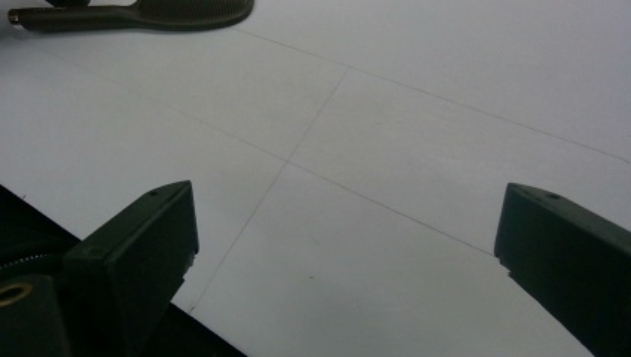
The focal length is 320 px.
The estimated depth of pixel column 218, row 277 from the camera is 7 in.
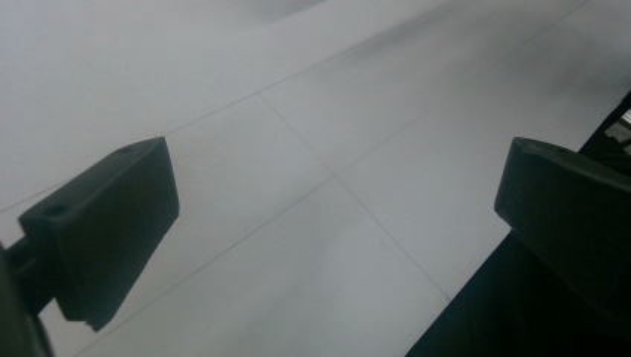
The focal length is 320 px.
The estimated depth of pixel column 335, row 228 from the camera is 8 in.
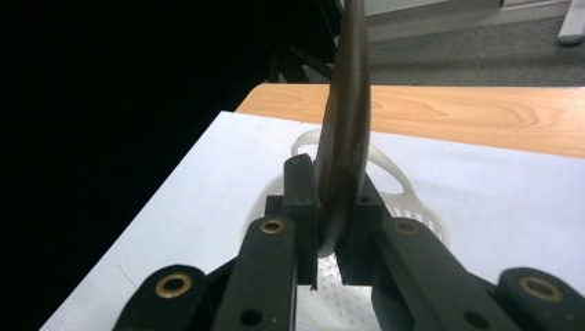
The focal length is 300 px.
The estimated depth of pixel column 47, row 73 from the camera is 33 in.
